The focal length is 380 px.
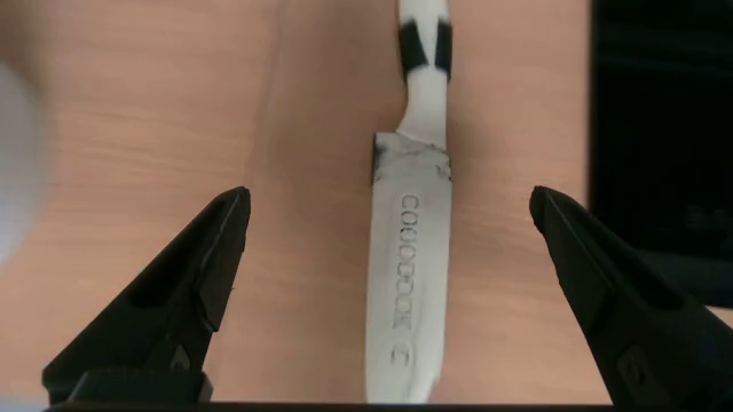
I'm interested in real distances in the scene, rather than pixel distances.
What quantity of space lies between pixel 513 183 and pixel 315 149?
0.358 feet

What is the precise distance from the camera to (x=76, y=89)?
20.8cm

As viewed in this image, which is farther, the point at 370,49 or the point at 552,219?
the point at 370,49

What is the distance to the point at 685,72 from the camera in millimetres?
212

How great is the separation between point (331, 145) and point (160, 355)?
0.150m

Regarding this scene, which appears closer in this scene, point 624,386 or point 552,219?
point 624,386

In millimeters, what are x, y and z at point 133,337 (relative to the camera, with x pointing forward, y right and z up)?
(69, -43, -25)

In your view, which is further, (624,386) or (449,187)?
(449,187)

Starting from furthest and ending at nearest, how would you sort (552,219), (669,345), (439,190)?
(439,190) → (552,219) → (669,345)

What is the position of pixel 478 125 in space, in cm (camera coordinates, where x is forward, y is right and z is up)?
(20.7, 6.3, 4.5)

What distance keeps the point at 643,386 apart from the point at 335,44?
0.672 ft

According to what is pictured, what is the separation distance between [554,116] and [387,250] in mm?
123

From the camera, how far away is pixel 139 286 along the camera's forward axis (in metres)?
0.080

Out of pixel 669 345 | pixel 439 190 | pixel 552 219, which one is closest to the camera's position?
pixel 669 345

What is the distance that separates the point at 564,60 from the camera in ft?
0.701

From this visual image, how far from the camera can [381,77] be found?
215 mm

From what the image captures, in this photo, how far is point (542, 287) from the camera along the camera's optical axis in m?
0.193

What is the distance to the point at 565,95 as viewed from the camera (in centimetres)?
21.0

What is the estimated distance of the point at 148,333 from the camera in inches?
2.77

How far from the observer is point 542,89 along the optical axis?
0.211m

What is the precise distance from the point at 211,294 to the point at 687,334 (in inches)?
3.99

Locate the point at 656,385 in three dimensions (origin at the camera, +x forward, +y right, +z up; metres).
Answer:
(0.072, 0.056, -0.035)

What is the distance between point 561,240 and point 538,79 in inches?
5.49
